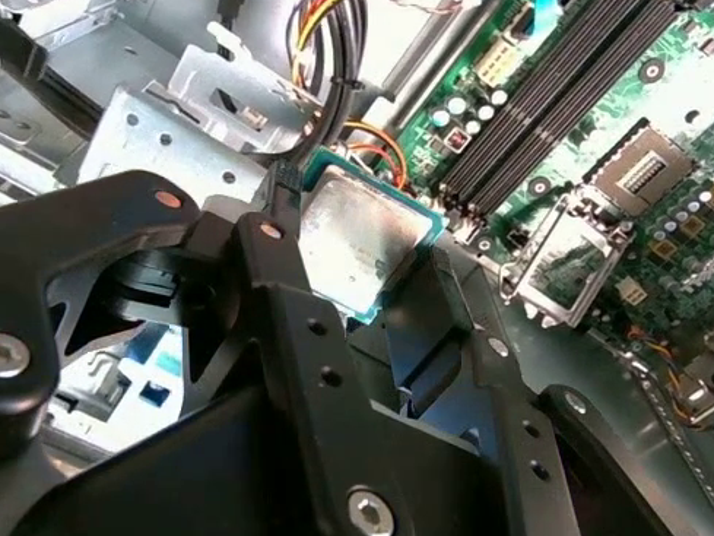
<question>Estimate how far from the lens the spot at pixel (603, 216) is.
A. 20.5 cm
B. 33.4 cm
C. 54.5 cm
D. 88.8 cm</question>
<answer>B</answer>
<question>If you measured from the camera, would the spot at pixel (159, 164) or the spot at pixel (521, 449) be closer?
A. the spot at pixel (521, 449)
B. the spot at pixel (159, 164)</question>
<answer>A</answer>
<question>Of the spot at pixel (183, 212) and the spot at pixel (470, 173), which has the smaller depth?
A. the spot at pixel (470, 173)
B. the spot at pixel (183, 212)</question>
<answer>B</answer>
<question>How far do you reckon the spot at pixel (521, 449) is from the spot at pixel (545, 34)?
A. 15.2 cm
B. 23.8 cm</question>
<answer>B</answer>
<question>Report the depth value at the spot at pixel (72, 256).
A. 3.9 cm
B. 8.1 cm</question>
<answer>B</answer>
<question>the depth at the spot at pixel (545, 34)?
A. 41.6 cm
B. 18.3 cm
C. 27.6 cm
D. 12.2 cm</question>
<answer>C</answer>
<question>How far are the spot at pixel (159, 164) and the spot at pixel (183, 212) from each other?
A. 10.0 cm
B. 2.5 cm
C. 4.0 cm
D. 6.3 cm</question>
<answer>D</answer>
